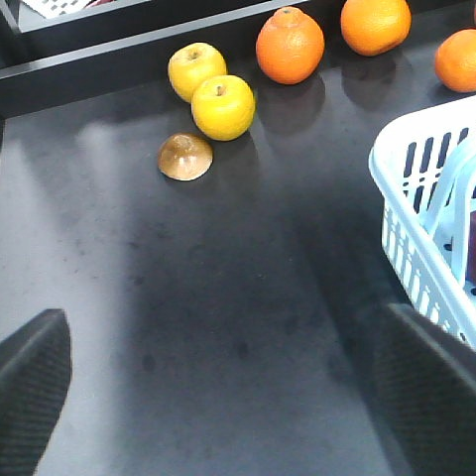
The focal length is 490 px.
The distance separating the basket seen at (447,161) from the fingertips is 9.7 in.
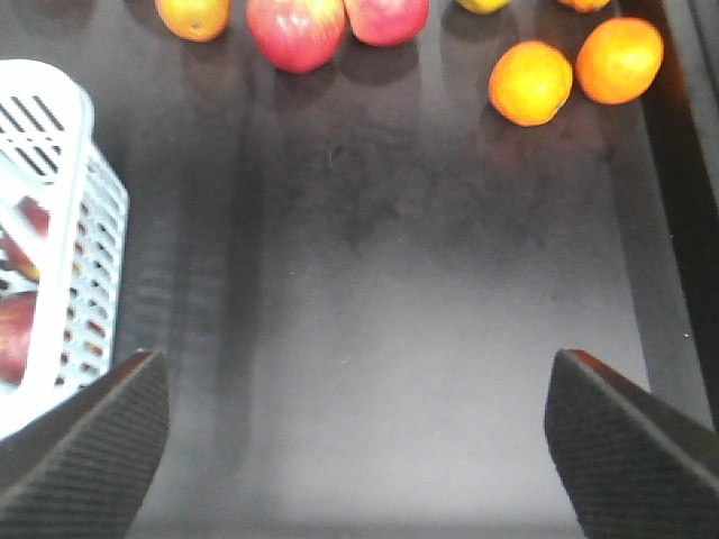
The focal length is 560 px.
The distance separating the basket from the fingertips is 14.0 in.
